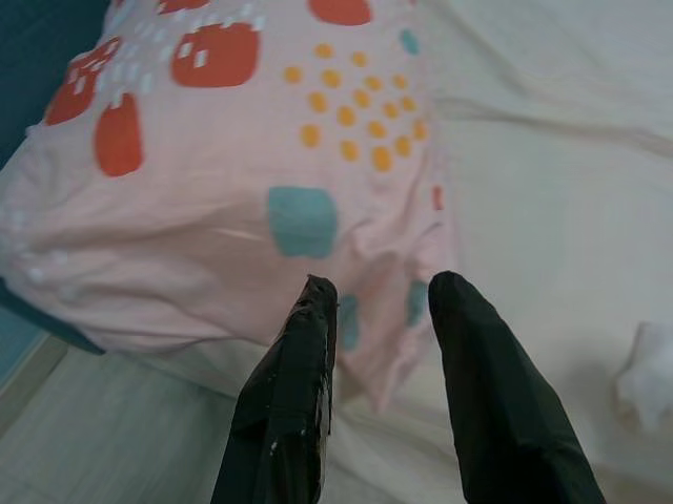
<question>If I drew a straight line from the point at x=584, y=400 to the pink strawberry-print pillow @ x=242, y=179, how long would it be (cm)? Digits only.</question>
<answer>29.4</answer>
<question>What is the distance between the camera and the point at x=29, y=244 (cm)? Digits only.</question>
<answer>30.3</answer>
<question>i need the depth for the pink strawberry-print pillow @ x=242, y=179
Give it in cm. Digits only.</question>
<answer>27.5</answer>
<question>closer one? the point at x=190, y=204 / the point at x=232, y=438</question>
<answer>point at x=232, y=438</answer>
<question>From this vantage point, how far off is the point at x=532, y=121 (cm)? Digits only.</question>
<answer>47.2</answer>
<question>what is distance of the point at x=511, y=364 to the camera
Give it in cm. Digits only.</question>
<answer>7.2</answer>
